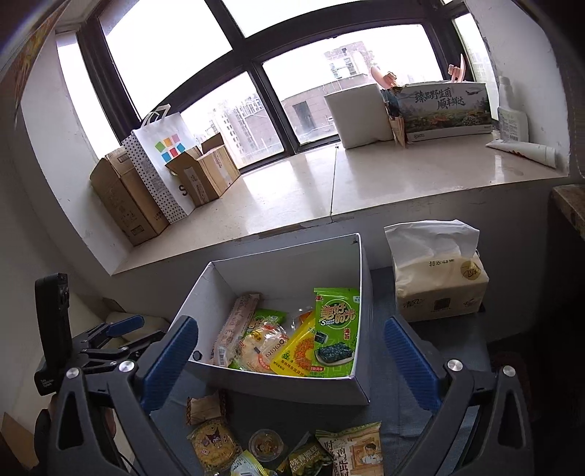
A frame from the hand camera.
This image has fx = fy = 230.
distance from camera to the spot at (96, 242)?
Roughly 68.1 centimetres from the viewpoint.

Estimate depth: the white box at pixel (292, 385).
Looks like 20.0 centimetres.

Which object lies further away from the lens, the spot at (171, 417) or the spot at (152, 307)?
The spot at (152, 307) sits farther back.

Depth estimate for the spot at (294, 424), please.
Maybe 24.1 centimetres.

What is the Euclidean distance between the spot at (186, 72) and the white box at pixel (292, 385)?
It comes to 114.5 centimetres.

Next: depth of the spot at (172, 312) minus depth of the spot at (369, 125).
19.7 centimetres more distance.

